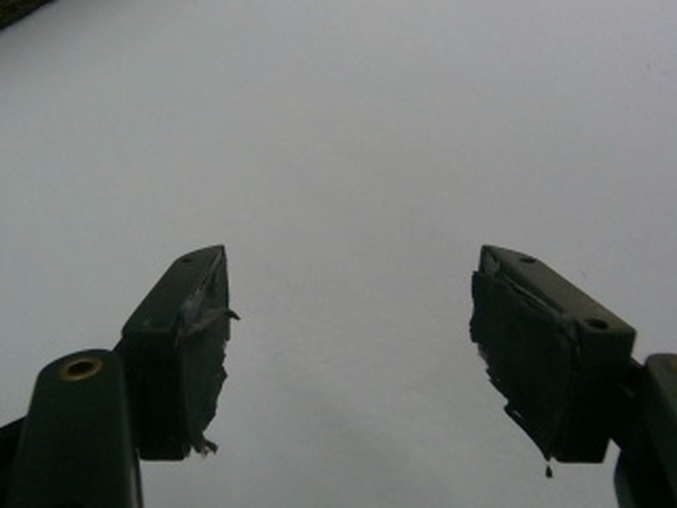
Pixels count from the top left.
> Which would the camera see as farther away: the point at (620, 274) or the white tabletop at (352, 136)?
white tabletop at (352, 136)
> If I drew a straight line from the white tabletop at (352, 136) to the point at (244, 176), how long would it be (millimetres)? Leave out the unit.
62
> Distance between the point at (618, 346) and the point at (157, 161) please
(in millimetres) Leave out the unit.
226
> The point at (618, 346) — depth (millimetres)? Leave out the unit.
70
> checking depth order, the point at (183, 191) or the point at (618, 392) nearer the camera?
point at (618, 392)
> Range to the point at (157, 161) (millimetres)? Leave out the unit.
238
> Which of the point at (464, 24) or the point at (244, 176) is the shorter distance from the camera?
point at (244, 176)
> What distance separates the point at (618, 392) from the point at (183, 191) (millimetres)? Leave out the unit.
206
